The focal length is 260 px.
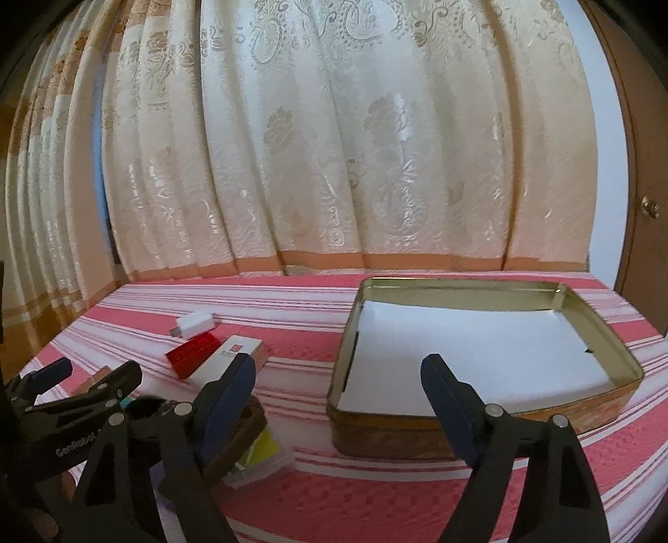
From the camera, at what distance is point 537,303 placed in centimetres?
26.6

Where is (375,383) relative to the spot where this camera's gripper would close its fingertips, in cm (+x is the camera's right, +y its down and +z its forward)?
(3.2, 4.7, 8.2)

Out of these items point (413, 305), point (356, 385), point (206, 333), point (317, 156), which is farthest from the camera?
point (317, 156)

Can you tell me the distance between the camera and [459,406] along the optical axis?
0.242 ft

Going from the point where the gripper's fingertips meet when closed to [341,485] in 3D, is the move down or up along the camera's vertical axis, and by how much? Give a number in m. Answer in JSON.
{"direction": "down", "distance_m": 0.093}

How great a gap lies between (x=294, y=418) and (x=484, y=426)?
16.1 cm

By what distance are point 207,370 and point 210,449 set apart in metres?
0.17

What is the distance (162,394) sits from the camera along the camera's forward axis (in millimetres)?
204

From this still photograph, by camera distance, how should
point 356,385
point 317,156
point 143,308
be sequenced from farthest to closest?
point 143,308, point 317,156, point 356,385

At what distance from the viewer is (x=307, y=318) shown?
0.33 metres

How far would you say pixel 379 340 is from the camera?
0.871ft

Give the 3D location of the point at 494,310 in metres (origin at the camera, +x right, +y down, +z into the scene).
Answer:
(0.202, 0.029, 0.286)

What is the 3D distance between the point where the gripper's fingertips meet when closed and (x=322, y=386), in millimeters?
107

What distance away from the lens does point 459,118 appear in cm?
31.6

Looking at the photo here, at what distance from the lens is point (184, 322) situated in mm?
294

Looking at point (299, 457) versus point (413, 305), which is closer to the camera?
point (299, 457)

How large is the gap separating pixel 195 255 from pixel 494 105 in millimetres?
623

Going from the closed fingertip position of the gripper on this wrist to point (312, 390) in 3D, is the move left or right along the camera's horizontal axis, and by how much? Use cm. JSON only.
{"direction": "left", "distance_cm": 2.3}

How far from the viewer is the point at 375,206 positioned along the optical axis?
0.40 meters

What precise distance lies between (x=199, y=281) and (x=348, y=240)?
315 mm

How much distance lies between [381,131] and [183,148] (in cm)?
34.9

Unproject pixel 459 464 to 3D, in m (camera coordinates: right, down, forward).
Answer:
(0.085, 0.123, 0.132)

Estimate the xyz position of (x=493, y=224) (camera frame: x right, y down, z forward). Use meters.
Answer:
(0.273, -0.110, 0.379)

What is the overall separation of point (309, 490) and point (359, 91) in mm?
484

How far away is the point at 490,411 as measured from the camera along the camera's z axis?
0.222ft

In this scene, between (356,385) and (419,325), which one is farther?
(419,325)

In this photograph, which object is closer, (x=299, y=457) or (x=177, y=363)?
(x=299, y=457)
